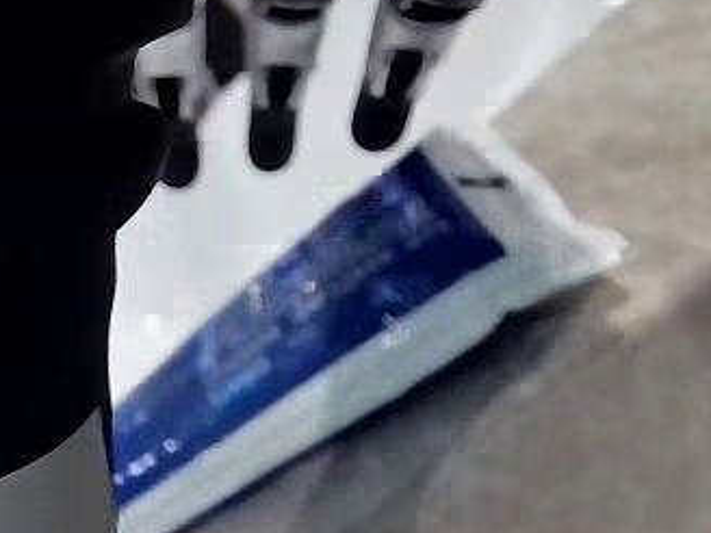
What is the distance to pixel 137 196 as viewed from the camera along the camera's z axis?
70 millimetres

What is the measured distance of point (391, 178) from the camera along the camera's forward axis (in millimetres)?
152

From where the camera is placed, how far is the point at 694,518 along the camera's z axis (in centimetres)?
11.5

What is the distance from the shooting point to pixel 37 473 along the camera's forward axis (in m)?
0.060

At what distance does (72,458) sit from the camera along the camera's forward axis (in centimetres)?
6.3

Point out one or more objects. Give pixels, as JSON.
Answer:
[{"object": "tube", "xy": [308, 319]}]

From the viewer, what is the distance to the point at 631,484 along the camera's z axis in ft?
0.397

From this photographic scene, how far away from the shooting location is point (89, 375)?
7.4 cm

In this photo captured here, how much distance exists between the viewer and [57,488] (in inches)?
2.46
